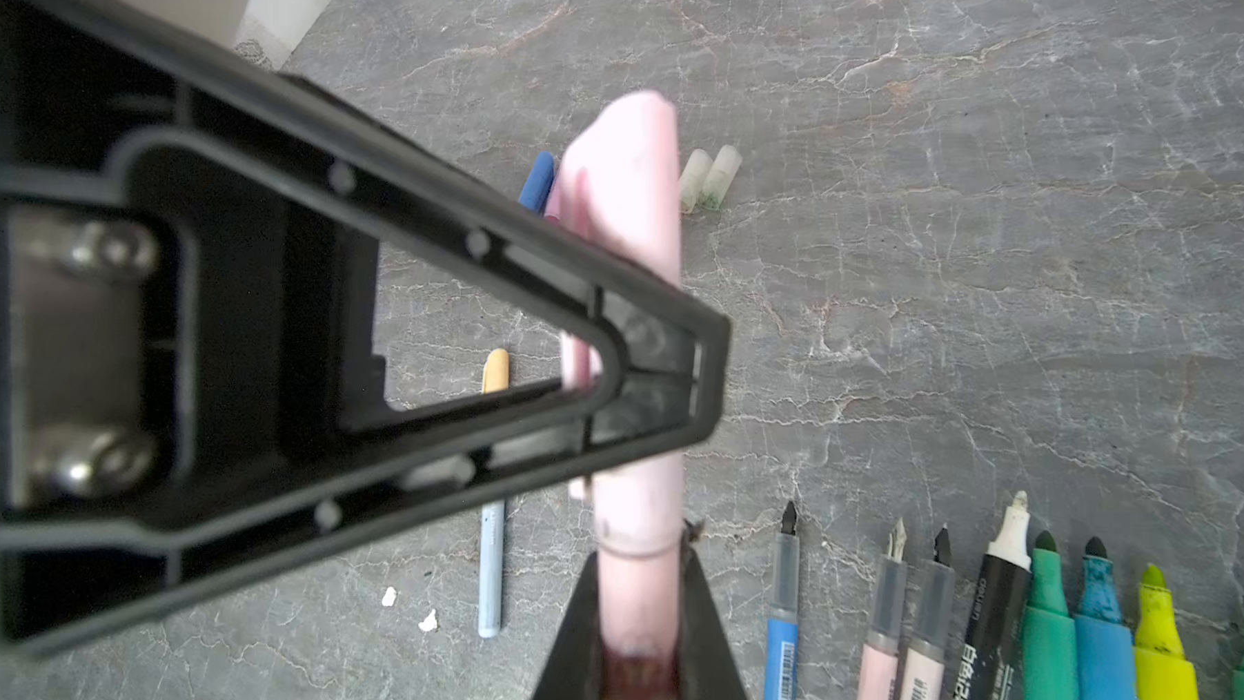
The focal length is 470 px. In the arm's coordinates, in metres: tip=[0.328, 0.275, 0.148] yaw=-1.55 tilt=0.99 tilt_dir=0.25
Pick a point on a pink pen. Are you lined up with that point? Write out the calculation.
Pink pen: at (637, 604)
Where the gripper would land, going straight down: (733, 577)
Error right in the image ≈ 0.010 m, ignoring height (the point only appears left of the landing spot because of the viewpoint)
Error up in the image ≈ -0.002 m
Image right, in the arm's axes = (cos(yaw), sin(yaw)) = (cos(-1.55), sin(-1.55)) = (0.021, -1.000)
Image up, in the arm's axes = (-sin(yaw), cos(yaw)) = (1.000, 0.021)
Move = error right × image right + error up × image up = 0.010 × (0.021, -1.000) + (-0.002) × (1.000, 0.021) = (-0.002, -0.010) m
New position = tip + move = (0.328, 0.275) + (-0.002, -0.010) = (0.326, 0.265) m
Length of the move = √((-0.002)² + (-0.010)²) = 0.010 m
Lined up (within 0.02 m)? 0.010 < 0.02, so yes
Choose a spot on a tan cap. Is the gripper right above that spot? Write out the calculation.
Tan cap: at (497, 371)
Where the gripper would land, going straight down: (733, 577)
Error right in the image ≈ -0.125 m
Error up in the image ≈ 0.102 m
Image right, in the arm's axes = (cos(yaw), sin(yaw)) = (cos(-1.55), sin(-1.55)) = (0.021, -1.000)
Image up, in the arm's axes = (-sin(yaw), cos(yaw)) = (1.000, 0.021)
Move = error right × image right + error up × image up = -0.125 × (0.021, -1.000) + 0.102 × (1.000, 0.021) = (0.099, 0.127) m
New position = tip + move = (0.328, 0.275) + (0.099, 0.127) = (0.427, 0.402) m
Length of the move = √(0.099² + 0.127²) = 0.161 m
Lined up (within 0.02 m)? 0.161 ≥ 0.02, so no
